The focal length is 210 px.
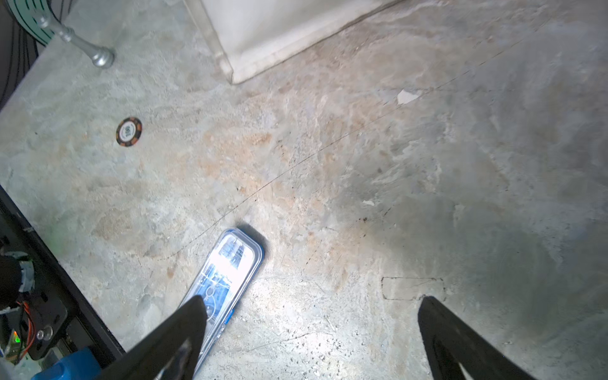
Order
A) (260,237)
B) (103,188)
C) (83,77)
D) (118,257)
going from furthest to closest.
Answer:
1. (83,77)
2. (103,188)
3. (118,257)
4. (260,237)

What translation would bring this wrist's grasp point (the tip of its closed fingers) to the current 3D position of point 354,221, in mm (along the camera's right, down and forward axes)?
(46, -18, 126)

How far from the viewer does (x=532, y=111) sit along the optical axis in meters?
0.20

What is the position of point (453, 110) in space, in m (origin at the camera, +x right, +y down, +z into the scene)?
(0.148, -0.074, 0.219)

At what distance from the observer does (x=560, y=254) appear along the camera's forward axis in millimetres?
183

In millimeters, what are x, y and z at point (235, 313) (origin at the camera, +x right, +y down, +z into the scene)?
(-78, 125, 227)

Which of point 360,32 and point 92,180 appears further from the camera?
point 92,180

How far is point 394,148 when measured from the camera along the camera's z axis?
225 mm

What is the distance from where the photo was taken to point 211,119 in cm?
27.7

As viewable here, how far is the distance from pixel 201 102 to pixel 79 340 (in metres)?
0.31

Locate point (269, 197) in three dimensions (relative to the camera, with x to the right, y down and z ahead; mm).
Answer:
(-44, 10, 243)

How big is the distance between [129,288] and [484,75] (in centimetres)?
45.6

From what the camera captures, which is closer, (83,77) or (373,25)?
(373,25)

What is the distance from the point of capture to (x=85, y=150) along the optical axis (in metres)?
0.31

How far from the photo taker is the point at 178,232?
25.7 centimetres

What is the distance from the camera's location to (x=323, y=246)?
0.22 meters

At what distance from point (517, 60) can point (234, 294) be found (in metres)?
0.36

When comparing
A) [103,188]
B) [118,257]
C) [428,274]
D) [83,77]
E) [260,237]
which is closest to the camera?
[428,274]

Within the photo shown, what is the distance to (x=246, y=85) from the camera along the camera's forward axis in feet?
0.90

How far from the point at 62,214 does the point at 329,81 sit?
0.40 meters

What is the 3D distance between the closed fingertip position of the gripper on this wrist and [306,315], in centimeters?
13.6

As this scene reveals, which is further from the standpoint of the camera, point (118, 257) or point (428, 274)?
point (118, 257)

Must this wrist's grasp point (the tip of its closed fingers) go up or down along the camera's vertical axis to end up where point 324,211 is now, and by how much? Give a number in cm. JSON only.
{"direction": "up", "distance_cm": 2.8}

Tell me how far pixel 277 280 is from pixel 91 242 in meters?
0.26

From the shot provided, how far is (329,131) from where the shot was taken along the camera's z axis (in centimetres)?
24.2

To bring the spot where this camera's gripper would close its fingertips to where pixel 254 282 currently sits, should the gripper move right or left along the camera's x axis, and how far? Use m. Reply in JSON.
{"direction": "left", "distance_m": 0.059}

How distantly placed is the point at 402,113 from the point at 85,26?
0.52 metres
